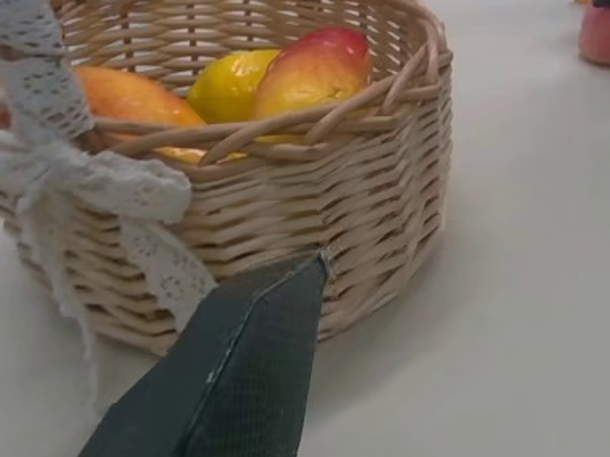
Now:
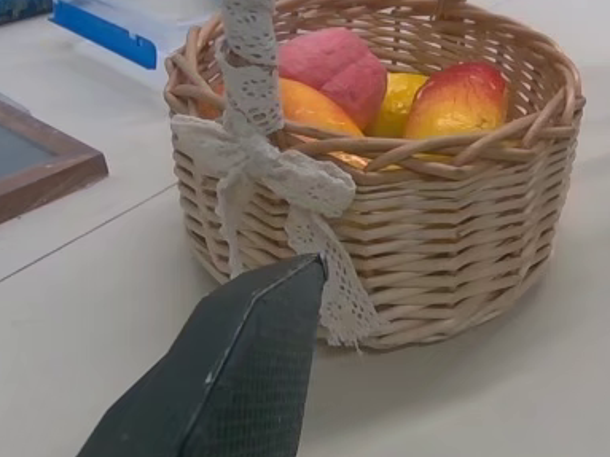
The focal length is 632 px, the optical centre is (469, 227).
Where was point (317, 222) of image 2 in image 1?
[156, 231]
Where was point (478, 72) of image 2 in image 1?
[333, 37]
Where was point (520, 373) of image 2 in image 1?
[424, 356]
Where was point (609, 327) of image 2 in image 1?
[513, 291]
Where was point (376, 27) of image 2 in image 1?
[222, 1]
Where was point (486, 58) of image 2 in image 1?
[348, 21]
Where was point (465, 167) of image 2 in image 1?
[320, 145]
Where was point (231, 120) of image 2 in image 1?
[21, 126]
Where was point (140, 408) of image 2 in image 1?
on the gripper
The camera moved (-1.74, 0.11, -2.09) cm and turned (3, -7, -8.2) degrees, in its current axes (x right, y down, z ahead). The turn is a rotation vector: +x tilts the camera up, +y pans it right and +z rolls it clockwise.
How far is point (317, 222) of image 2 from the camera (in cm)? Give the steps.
Match in image 1: (156, 231)
Lens distortion: small
With the camera's turn undone = (156, 231) rotated by (-3, 7, 8.2) degrees = (247, 226)
Parallax in x = 247 − 317 = -70 px
Pixels from centre = 247 − 469 = -222 px
Depth = (focal length × move right − pixels from centre × move ahead) ÷ parallax = (632 × (-1.74) − (-222) × (-2.09)) ÷ (-70) = (-1099.68 − 463.98) ÷ (-70) = -1563.66 ÷ (-70) = 22.3 cm
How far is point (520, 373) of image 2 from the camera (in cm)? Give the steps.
Match in image 1: (424, 356)
Lens distortion: small
With the camera's turn undone = (424, 356) rotated by (-3, 7, 8.2) degrees = (481, 388)
Parallax in x = 481 − 520 = -39 px
Pixels from centre = 481 − 469 = 12 px
Depth = (focal length × move right − pixels from centre × move ahead) ÷ parallax = (632 × (-1.74) − 12 × (-2.09)) ÷ (-39) = (-1099.68 − (-25.08)) ÷ (-39) = -1074.6 ÷ (-39) = 27.6 cm
